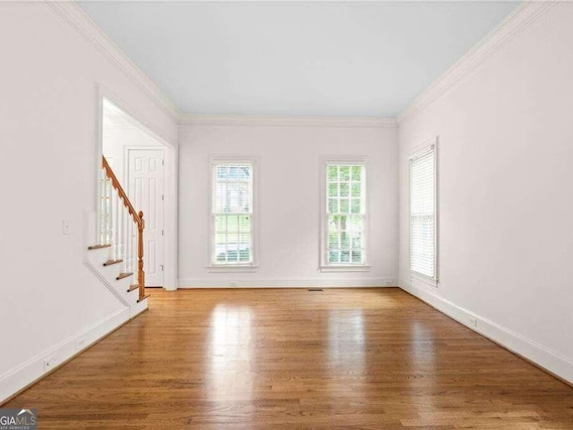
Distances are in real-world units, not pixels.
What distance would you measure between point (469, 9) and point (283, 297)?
4.31 metres

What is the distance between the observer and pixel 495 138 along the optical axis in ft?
11.5

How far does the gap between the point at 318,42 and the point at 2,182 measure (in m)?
2.99

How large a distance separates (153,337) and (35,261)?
1.45 metres

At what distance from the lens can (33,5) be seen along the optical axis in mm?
2710

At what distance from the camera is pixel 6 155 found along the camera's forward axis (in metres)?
2.43

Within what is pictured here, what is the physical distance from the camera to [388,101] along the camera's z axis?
215 inches

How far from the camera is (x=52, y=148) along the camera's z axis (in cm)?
295

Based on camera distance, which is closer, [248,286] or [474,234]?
[474,234]

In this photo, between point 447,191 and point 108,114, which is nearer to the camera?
point 447,191

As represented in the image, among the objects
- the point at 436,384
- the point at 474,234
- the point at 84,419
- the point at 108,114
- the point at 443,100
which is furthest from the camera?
the point at 108,114

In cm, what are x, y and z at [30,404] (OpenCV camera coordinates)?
(-168, 124, 238)

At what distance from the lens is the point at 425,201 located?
529cm

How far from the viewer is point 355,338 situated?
3603 mm

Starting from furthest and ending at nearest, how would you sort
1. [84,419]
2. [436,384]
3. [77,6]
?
[77,6]
[436,384]
[84,419]

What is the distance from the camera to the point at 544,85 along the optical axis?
2878 millimetres

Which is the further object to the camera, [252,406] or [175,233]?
[175,233]

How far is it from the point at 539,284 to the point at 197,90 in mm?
4597

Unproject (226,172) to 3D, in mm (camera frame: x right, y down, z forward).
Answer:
(-1069, -752, 6353)

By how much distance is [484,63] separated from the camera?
3705mm

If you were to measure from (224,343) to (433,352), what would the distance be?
6.45 feet

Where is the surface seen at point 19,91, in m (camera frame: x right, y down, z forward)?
(-1.89, -0.88, 2.57)

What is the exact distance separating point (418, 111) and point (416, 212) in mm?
1579
